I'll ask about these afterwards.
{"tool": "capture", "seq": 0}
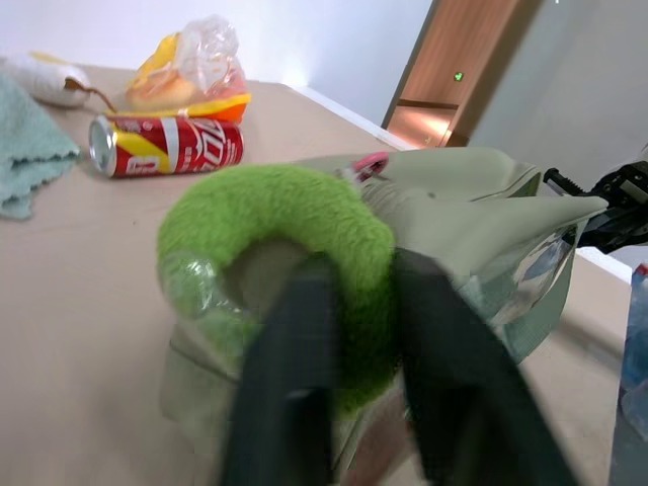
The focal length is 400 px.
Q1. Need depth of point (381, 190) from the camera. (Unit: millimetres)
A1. about 154 mm

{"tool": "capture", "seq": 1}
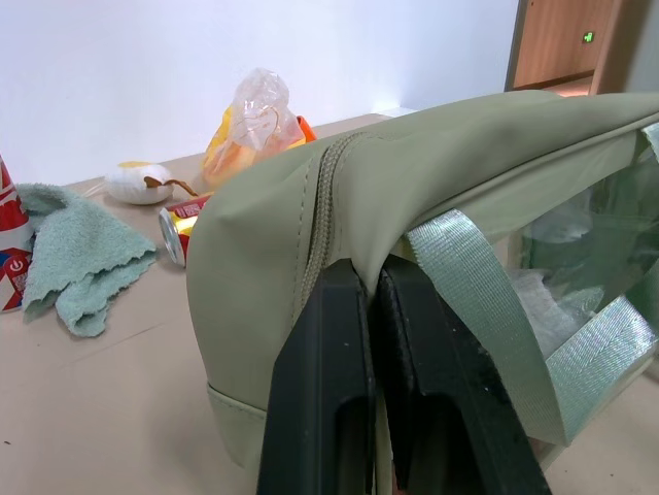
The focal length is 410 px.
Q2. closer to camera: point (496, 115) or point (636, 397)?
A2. point (496, 115)

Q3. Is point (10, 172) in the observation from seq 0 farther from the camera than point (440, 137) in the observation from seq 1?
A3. yes

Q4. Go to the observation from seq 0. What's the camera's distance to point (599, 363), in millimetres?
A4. about 386 mm

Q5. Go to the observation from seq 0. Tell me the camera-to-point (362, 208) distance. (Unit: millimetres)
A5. about 99 mm

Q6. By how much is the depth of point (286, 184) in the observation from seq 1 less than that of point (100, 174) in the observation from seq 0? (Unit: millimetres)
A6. 247 mm

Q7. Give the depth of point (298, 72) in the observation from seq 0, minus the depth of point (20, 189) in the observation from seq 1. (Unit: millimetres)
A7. 589 mm

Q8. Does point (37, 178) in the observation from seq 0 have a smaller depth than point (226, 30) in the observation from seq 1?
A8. yes

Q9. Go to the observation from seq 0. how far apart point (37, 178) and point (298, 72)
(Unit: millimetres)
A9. about 707 mm

